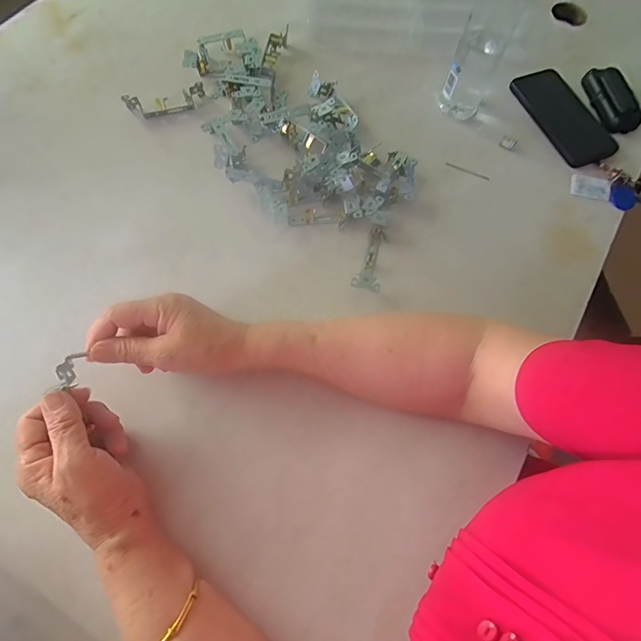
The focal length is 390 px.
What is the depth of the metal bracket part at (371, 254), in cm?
45.0
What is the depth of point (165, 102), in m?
0.514
